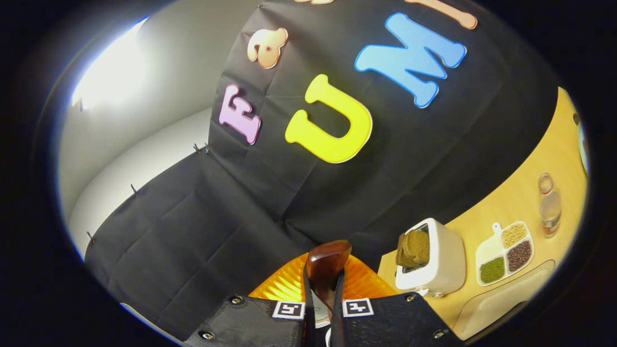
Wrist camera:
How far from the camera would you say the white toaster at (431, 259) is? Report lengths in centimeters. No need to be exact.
26 cm.

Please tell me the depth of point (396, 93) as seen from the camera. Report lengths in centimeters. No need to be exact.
44 cm.

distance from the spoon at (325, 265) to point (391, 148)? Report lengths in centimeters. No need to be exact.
54 cm.

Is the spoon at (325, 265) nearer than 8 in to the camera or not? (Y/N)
Y.

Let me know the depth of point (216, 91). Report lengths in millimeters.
834 mm.

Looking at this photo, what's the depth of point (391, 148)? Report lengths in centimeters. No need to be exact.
54 cm.

